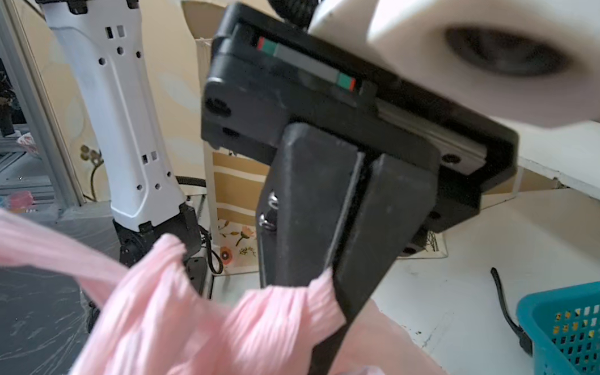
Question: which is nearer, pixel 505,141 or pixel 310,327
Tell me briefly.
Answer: Closer: pixel 310,327

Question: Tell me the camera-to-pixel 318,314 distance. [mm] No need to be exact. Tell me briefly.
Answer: Estimated at 95 millimetres.

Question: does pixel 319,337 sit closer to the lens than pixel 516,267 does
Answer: yep

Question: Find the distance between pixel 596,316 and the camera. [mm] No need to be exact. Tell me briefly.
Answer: 361 millimetres.

